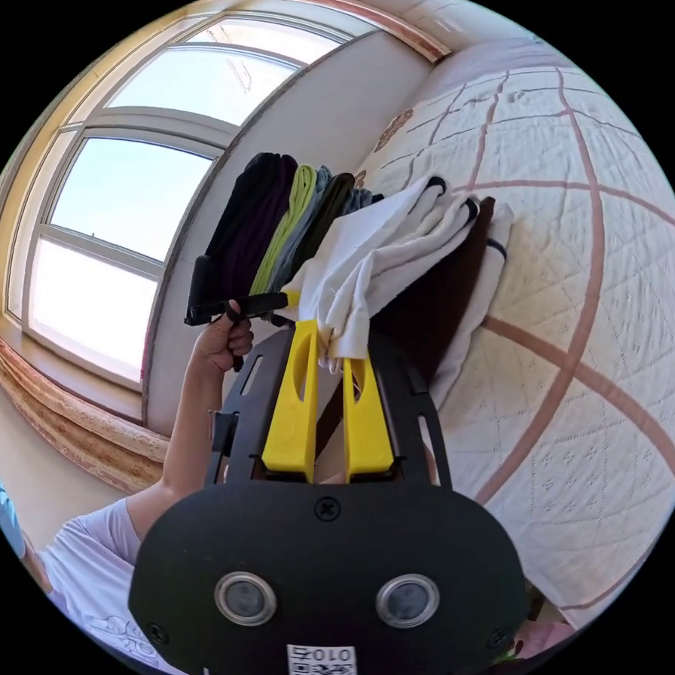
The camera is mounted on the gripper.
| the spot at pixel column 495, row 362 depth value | 16.7 centimeters |
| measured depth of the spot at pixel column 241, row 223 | 37.0 centimeters |
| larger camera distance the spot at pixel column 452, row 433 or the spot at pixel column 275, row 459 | the spot at pixel column 452, row 433 |
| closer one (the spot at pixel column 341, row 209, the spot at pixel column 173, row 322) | the spot at pixel column 341, row 209 |
